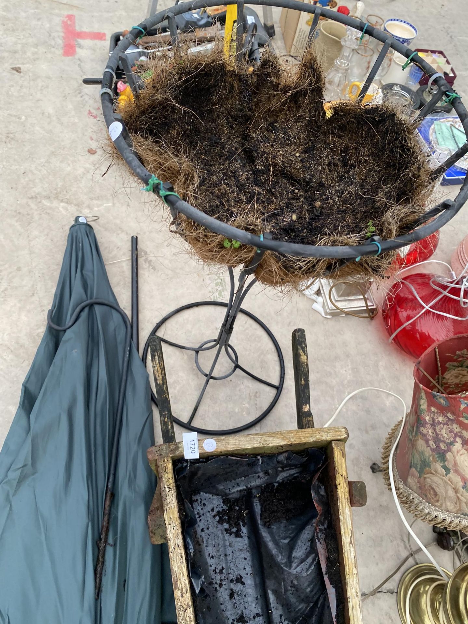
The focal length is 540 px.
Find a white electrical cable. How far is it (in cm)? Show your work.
Pixel: (390, 469)
Opposite edges: (362, 389), (447, 579)
Span in the image = √((447 - 362)² + (579 - 389)²) = 208 px
Physical span ≈ 44.4 cm
Depth = focal length × physical span / span in the image = 540 × 44.4 / 208 = 115.3 cm
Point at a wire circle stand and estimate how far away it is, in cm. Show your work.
Pixel: (225, 347)
Opposite edges: (216, 434), (231, 268)
Span in the image = √((231 - 216)² + (434 - 268)²) = 167 px
Physical span ≈ 43.4 cm
Depth = focal length × physical span / span in the image = 540 × 43.4 / 167 = 140.3 cm
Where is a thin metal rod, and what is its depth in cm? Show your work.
Pixel: (115, 436)
Opposite edges: (97, 598), (102, 299)
Span in the image = √((102 - 97)² + (598 - 299)²) = 299 px
Physical span ≈ 70.3 cm
Depth = focal length × physical span / span in the image = 540 × 70.3 / 299 = 127.0 cm
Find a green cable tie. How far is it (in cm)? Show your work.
Pixel: (159, 189)
Opposite edges: (148, 181), (179, 198)
Span in the image = √((179 - 148)² + (198 - 181)²) = 35 px
Physical span ≈ 5.3 cm
Depth = focal length × physical span / span in the image = 540 × 5.3 / 35 = 81.8 cm
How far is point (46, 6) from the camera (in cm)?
221.0
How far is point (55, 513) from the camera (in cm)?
118.7
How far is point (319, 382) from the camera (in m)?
1.62
